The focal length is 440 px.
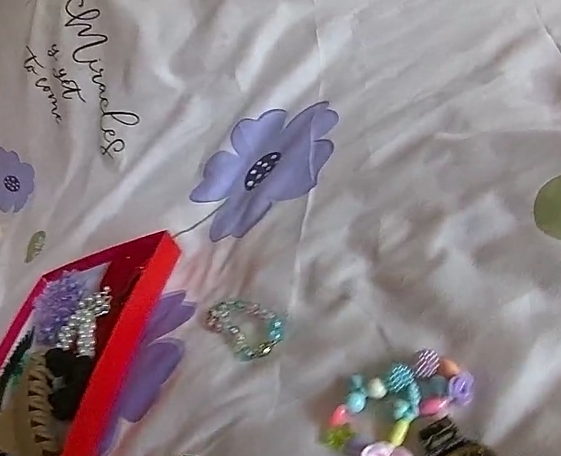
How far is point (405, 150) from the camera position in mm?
326

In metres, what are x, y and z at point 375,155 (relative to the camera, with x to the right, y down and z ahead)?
(0.073, -0.059, 0.342)

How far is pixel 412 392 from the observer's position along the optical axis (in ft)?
0.567

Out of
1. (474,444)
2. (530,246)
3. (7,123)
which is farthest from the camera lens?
(7,123)

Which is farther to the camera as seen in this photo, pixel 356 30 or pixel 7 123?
pixel 7 123

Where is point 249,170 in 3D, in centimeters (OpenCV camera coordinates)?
(-3.1, -5.9, 44.2)

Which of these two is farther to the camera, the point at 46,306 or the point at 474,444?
the point at 46,306

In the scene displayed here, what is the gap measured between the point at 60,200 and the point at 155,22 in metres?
0.298

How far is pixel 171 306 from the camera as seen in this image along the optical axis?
1.157ft

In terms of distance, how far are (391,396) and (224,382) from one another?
105mm

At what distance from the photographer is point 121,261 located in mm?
400

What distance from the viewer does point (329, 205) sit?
1.095ft

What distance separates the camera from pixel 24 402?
0.924ft

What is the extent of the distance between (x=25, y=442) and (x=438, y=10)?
550 millimetres

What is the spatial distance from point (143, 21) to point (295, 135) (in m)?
0.281

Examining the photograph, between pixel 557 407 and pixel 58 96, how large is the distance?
69.1 cm

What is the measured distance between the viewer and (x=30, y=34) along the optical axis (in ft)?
1.778

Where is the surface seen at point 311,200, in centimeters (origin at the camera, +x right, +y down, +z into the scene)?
(2.4, -2.2, 35.2)

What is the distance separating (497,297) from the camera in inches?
7.50

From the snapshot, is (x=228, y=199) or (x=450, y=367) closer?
(x=450, y=367)

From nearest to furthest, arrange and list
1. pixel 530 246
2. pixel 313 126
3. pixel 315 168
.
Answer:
pixel 530 246 < pixel 315 168 < pixel 313 126

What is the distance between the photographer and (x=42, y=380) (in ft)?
0.997

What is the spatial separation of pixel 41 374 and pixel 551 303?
1.170 feet
